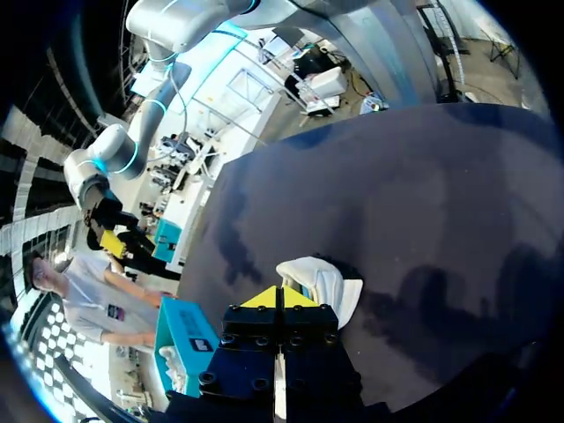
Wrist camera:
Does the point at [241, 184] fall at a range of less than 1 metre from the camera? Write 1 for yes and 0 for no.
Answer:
1
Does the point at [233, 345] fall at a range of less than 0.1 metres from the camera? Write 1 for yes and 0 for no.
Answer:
1
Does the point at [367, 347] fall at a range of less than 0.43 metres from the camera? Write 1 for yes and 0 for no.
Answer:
1
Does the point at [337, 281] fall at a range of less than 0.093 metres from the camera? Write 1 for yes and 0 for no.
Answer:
0
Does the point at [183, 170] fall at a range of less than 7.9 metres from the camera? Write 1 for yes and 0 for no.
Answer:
1
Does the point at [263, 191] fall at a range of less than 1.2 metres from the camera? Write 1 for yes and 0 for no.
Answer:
1
